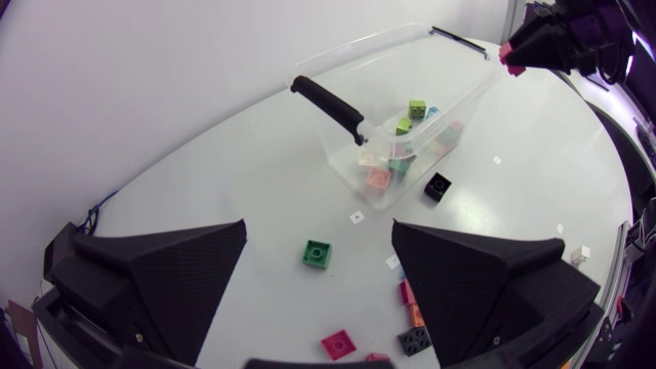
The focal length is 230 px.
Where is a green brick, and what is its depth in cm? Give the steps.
Position in the image: (317, 253)
Opposite edges: (303, 251), (329, 257)
Apparent size = sqrt((329 - 303)^2 + (257 - 251)^2) = 27 px
Physical size: about 3.5 cm
Depth = focal length * physical size / apparent size = 230 * 3.5 / 27 = 29.8 cm
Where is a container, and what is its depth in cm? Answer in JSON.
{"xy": [390, 43], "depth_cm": 32.9}
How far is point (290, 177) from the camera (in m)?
0.393
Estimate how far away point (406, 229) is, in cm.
9.1
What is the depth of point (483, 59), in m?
0.267
